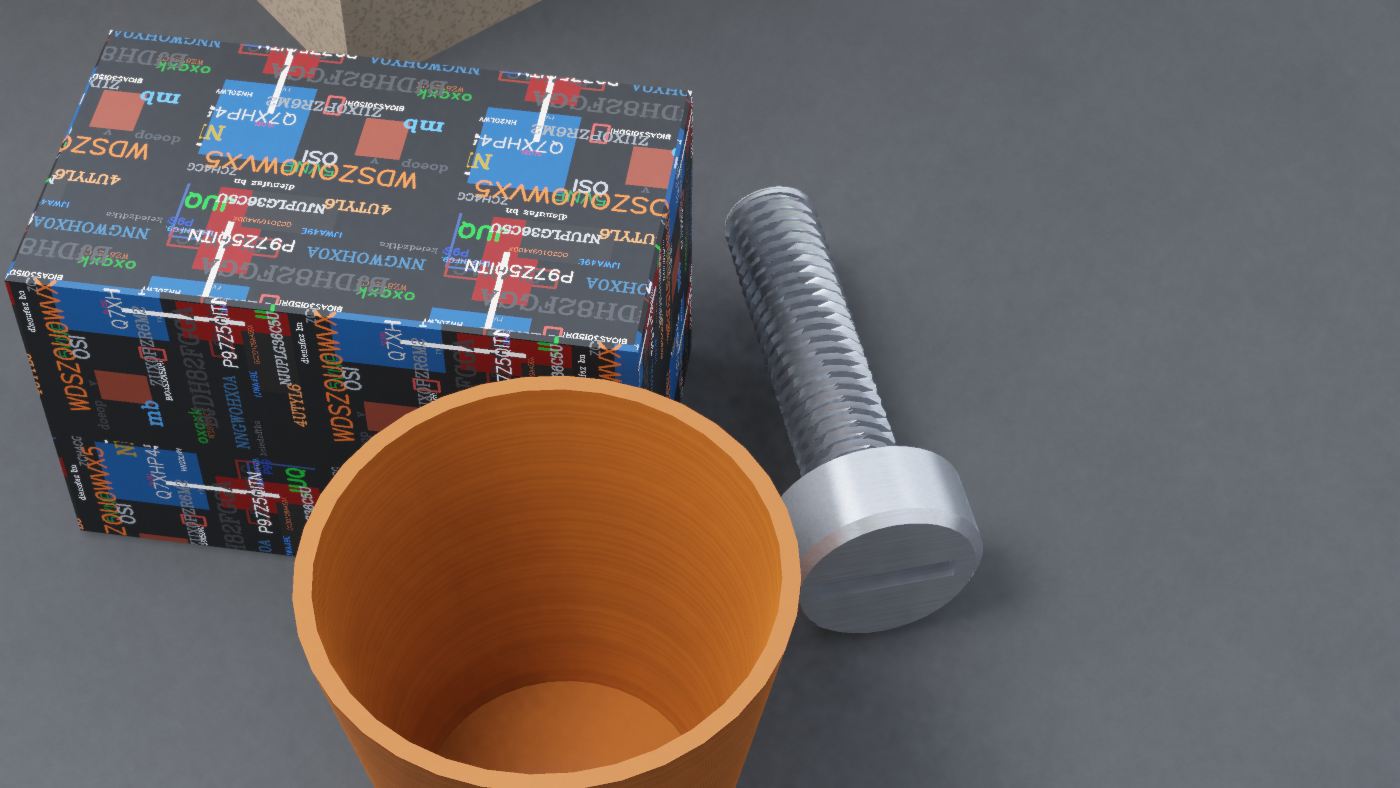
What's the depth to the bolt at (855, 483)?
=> 18.5 inches
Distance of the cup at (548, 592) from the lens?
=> 18.3 inches
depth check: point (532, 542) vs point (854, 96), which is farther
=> point (854, 96)
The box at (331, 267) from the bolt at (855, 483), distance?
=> 4.0 inches
